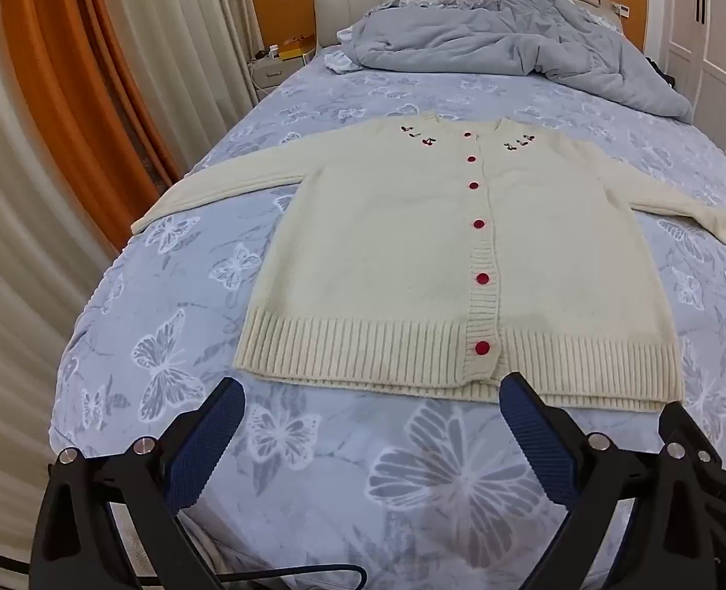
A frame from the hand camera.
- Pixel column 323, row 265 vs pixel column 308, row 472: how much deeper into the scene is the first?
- around 4.5 inches
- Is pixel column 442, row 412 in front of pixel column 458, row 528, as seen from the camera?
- no
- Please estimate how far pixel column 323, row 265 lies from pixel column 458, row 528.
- around 11.2 inches
